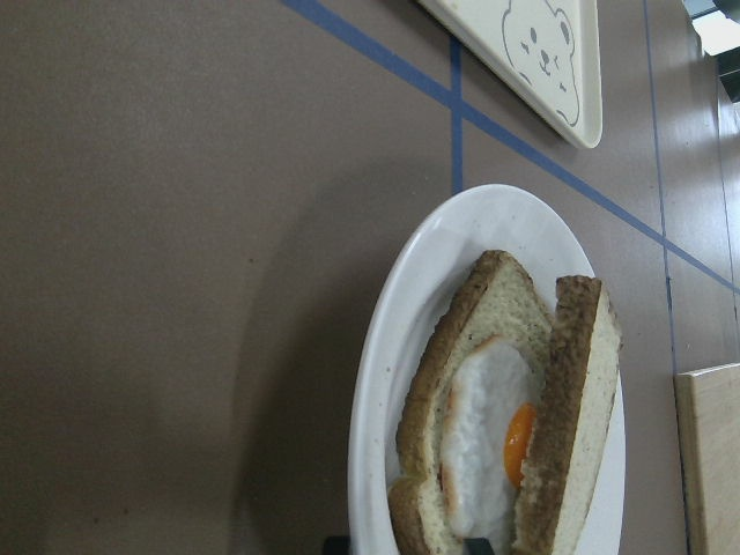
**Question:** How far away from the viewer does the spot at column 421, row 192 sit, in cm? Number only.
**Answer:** 25.0

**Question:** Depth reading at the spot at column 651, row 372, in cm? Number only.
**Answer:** 49.0

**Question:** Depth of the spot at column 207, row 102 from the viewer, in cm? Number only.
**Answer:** 17.0

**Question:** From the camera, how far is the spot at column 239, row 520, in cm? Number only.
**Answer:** 16.3

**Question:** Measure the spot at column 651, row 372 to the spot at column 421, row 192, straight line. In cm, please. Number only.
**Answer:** 35.8

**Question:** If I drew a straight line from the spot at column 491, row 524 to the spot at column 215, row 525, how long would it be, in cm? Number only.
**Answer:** 10.6

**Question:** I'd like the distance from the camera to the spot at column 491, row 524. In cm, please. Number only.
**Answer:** 20.6

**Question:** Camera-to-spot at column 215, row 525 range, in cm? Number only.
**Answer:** 15.8

